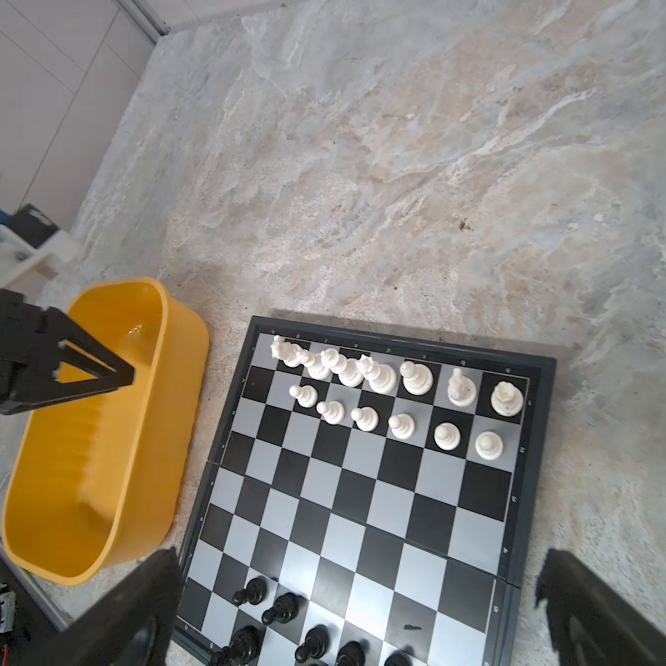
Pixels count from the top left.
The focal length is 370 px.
Moving the yellow tray near (94, 487) horizontally to reach the black chessman near (316, 641): right or left?
[a] left [b] right
=> [b]
As seen in the frame, on which horizontal side of the board near (372, 523) are the fingertips?
[a] right [b] left
=> [b]
When the yellow tray near (94, 487) is moved to the black chessman near (316, 641), is the motion up or down in the image?
[a] up [b] down
=> [b]
In camera depth, does carrying the board near (372, 523) to the yellow tray near (94, 487) take it farther from the lens or closer to the lens?
[a] farther [b] closer
=> [a]
